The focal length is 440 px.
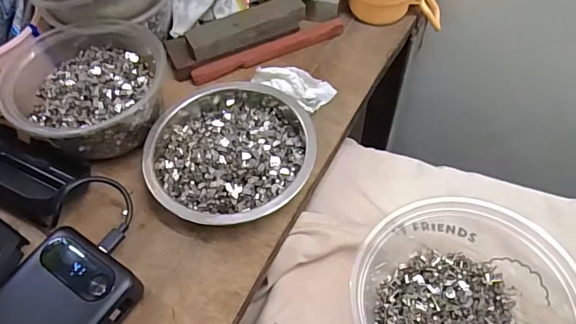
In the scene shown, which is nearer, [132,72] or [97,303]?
[97,303]

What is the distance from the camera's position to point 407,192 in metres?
0.355

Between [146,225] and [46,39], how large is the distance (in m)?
0.183

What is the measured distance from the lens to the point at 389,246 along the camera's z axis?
0.327 m

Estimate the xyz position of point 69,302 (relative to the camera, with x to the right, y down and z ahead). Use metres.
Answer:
(-0.128, 0.082, 0.256)

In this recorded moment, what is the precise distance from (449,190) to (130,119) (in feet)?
0.824

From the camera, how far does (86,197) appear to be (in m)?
0.328

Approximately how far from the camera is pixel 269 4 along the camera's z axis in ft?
1.311

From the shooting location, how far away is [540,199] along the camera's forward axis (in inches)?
13.84

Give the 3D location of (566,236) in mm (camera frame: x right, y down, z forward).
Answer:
(210, 56, 329)

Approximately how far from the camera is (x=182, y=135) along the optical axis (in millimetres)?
345

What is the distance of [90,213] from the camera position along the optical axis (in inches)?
12.62

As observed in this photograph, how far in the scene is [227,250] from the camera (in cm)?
29.9

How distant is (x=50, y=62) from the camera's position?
0.366 metres

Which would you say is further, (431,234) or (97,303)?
(431,234)

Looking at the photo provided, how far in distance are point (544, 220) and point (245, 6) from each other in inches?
12.19

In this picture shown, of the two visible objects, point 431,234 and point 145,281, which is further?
point 431,234

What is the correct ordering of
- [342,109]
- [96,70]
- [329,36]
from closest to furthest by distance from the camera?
[96,70] < [342,109] < [329,36]

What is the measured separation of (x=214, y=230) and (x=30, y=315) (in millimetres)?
119

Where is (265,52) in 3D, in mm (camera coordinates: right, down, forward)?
(-20, -99, 398)

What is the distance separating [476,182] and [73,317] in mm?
308

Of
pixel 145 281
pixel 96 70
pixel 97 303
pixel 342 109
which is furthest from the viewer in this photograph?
pixel 342 109

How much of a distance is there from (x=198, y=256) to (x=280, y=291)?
0.213ft
